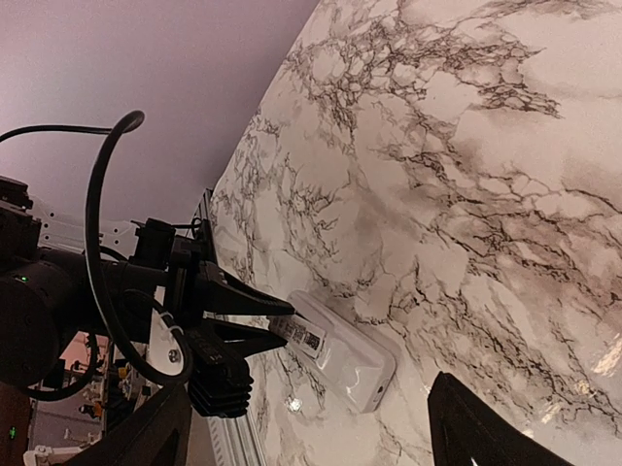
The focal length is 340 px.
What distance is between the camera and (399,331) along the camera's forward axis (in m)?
0.212

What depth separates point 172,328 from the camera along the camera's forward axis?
6.10 inches

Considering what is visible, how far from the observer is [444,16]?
0.820 ft

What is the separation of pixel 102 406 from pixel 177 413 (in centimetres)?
344.4

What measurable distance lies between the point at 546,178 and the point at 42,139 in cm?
84.5

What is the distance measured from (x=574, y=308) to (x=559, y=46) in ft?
0.540

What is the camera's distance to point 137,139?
0.644 metres

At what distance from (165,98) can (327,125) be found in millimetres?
421

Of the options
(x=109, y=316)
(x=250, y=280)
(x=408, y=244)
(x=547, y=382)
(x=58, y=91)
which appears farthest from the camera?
(x=58, y=91)

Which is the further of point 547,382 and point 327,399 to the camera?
point 327,399

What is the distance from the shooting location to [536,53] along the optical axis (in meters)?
0.165

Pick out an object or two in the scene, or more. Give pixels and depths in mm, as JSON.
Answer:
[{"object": "remote", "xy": [355, 361], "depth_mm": 210}, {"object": "cover", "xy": [303, 336], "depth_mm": 255}]

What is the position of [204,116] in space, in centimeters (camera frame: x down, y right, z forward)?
(-24.1, -20.8, 65.7)

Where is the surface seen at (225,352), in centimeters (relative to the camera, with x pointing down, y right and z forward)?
(6.2, -3.9, 15.8)

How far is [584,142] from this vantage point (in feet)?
0.437

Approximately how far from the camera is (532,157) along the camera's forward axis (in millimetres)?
161

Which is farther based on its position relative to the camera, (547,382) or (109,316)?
(547,382)

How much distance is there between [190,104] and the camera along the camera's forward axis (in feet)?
2.087
